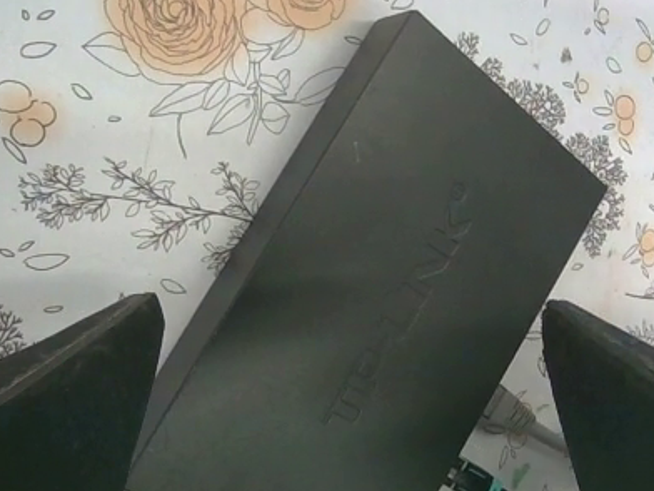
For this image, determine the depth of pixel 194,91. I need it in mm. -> 194 mm or so.
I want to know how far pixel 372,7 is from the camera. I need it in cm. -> 21.1 cm from the camera.
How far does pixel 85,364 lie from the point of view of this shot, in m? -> Approximately 0.112 m.
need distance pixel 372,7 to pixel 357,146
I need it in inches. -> About 2.1 in, straight-line.
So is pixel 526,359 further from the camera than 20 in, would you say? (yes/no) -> No
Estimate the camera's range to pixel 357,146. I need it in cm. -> It's roughly 18.9 cm from the lens.
